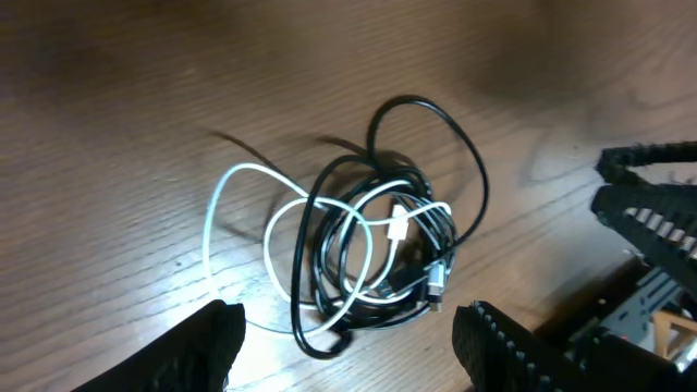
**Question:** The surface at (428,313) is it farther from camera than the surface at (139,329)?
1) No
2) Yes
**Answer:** 2

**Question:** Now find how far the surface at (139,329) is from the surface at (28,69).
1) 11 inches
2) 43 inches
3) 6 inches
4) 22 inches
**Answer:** 3

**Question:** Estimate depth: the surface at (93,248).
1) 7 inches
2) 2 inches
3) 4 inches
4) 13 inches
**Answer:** 1

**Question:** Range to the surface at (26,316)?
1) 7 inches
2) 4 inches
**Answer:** 1

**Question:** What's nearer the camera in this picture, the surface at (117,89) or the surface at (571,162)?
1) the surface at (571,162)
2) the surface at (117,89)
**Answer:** 2

